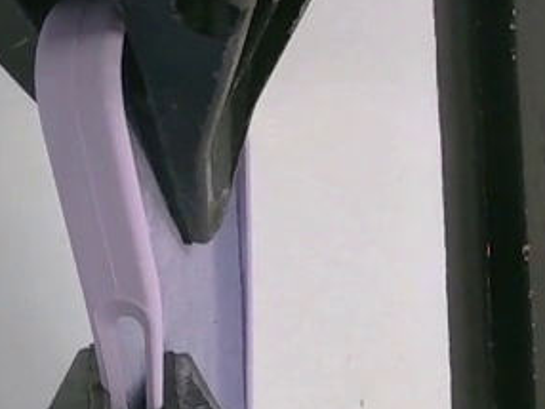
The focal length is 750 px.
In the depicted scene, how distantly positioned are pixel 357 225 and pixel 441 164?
5.2 centimetres

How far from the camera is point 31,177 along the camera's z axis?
25.5 cm

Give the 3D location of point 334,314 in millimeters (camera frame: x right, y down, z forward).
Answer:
(24, 44, 301)

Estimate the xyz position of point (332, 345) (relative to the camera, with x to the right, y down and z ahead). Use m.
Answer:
(0.023, 0.056, 0.299)

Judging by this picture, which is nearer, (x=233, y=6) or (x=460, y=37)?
(x=233, y=6)

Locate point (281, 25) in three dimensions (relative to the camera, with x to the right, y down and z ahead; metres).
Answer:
(0.001, -0.032, 0.140)

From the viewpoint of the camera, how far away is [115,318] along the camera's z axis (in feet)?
0.35

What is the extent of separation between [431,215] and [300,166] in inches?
2.56

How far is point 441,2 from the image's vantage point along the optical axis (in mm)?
352

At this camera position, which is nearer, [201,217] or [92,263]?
[92,263]

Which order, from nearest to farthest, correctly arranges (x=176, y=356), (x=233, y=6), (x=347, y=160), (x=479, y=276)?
(x=233, y=6) → (x=176, y=356) → (x=347, y=160) → (x=479, y=276)

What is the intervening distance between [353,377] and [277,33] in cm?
19.2

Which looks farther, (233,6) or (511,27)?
(511,27)

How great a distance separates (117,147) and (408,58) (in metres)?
0.26

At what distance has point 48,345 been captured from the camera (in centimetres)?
24.8

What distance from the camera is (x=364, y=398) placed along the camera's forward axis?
0.989 feet

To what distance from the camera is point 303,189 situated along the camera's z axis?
305 millimetres

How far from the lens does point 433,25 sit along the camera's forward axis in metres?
0.35

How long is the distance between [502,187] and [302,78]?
107mm

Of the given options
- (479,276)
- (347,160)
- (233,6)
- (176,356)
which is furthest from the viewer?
(479,276)

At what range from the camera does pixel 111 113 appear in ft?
0.31

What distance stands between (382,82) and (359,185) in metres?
0.05

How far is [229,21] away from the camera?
0.09 metres
